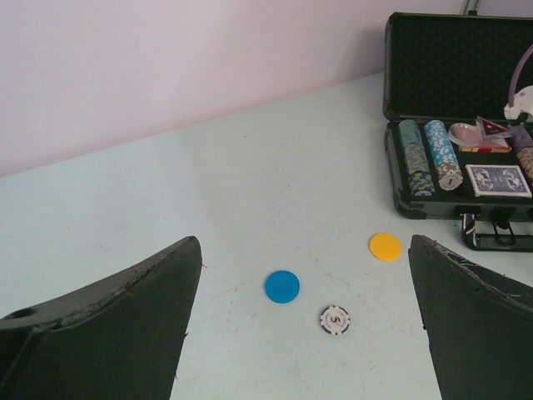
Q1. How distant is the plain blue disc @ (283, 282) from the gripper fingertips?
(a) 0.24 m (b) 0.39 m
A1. (b)

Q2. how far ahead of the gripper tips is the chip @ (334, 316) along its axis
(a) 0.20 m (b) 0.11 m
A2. (b)

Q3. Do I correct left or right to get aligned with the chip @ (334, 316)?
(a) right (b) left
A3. (a)

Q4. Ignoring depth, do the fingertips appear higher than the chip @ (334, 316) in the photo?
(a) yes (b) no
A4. (a)

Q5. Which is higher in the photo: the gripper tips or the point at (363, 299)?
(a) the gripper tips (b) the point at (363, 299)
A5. (a)

